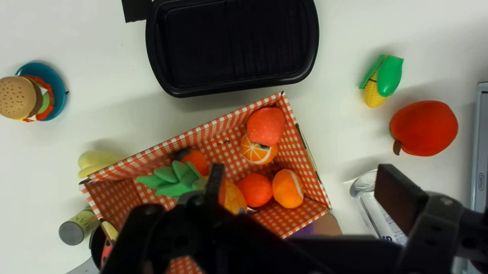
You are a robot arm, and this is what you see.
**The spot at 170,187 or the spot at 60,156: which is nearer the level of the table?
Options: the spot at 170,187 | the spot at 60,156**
the spot at 60,156

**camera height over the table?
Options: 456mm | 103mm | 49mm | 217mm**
456mm

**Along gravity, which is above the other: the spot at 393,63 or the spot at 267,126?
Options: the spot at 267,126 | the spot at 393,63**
the spot at 267,126

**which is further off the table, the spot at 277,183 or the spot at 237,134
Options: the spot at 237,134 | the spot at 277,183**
the spot at 277,183

